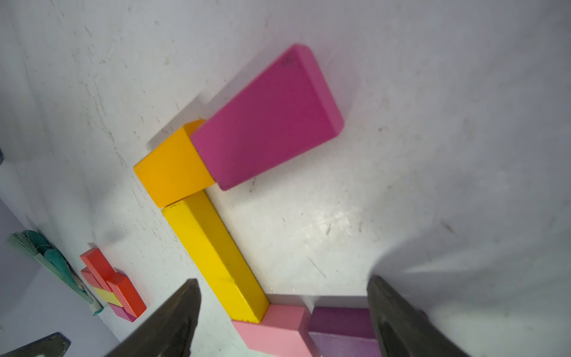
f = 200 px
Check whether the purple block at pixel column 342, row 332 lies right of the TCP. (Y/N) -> Y.
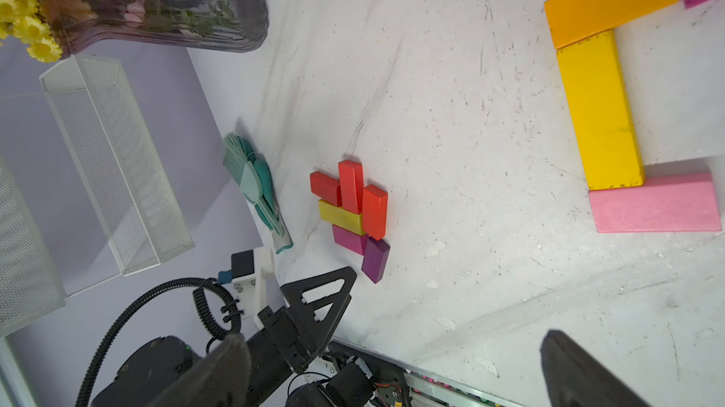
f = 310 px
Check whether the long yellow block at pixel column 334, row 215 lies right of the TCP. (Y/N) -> N.
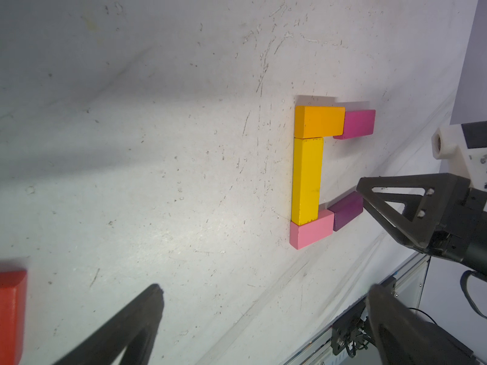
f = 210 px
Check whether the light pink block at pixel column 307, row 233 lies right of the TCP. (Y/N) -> Y.
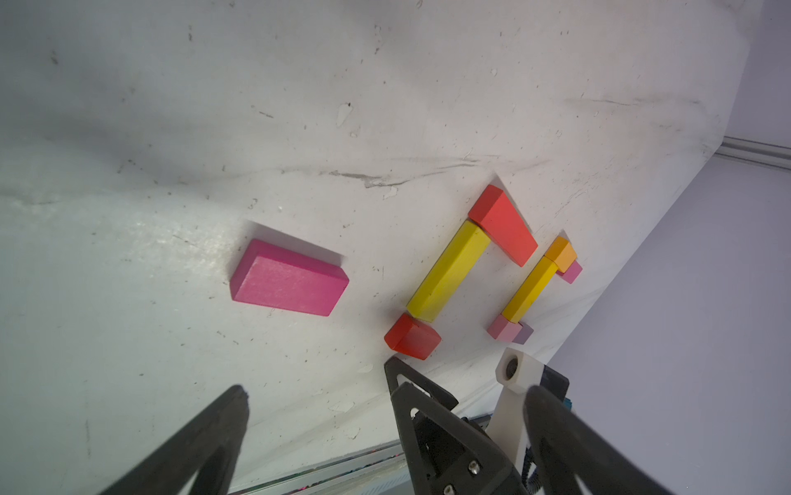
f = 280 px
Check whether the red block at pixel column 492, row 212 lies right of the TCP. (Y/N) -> Y.
